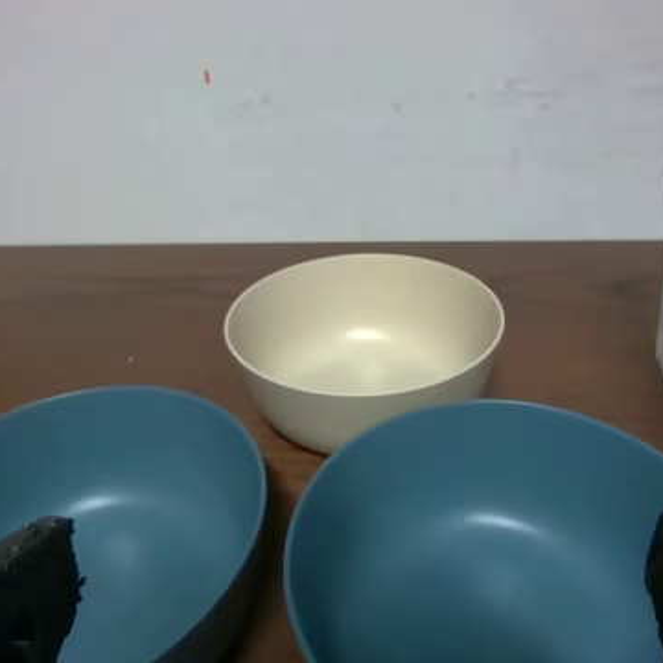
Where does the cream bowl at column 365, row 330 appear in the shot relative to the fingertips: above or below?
above
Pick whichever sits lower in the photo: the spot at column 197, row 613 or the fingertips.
the spot at column 197, row 613
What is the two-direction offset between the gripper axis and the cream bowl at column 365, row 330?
0.4in right and 4.9in down
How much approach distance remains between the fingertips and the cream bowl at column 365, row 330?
13.2in
